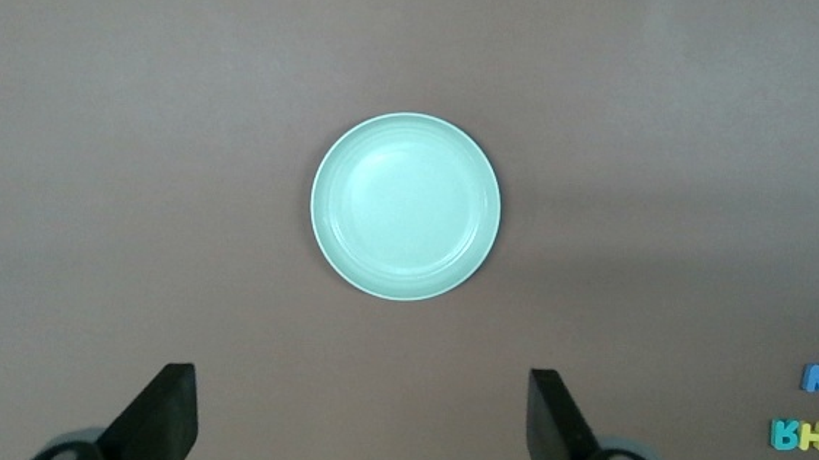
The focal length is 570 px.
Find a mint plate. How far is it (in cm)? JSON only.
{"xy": [408, 207], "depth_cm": 61.2}
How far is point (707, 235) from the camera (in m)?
0.617
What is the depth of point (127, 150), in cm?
61.8
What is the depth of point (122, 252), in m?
0.629
